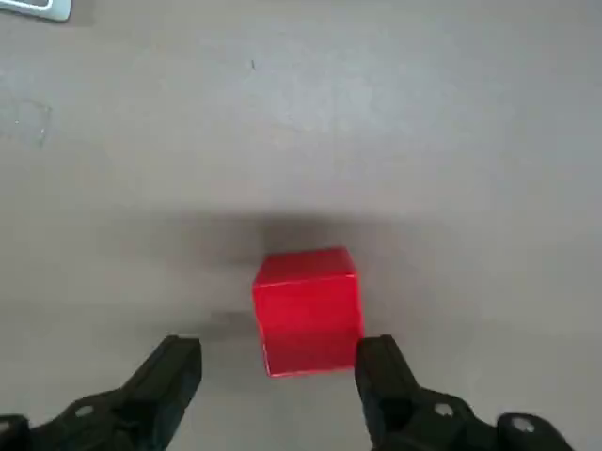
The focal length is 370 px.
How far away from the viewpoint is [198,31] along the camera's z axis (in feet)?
0.616

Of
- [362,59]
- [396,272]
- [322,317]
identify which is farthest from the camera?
[396,272]

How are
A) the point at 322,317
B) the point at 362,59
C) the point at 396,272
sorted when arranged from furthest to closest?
1. the point at 396,272
2. the point at 362,59
3. the point at 322,317

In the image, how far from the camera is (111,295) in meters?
0.213

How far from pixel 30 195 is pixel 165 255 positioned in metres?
0.082

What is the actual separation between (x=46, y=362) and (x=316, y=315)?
0.590 ft

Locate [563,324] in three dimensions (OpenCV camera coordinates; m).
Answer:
(0.155, 0.057, 0.215)

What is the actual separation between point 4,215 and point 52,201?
0.097 ft

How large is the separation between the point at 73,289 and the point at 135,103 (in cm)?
11.4

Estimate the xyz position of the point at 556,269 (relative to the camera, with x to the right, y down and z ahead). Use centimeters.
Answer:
(14.6, 2.3, 20.9)

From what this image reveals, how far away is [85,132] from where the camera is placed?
0.646 ft

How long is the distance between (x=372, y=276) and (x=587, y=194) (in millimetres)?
128

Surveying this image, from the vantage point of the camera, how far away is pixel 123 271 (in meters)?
0.210

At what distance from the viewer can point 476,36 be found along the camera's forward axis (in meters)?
0.187

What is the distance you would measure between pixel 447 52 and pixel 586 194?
11.2cm

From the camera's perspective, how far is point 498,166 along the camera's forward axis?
0.199 m

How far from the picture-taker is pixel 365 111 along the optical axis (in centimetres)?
19.4

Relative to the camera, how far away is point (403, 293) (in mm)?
212

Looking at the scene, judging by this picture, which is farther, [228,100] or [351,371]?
[351,371]

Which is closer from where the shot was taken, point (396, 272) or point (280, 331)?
point (280, 331)

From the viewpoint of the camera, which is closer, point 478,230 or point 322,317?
point 322,317

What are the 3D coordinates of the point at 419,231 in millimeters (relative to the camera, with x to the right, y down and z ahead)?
(65, 1, 206)

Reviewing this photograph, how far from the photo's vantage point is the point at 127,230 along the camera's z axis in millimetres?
206
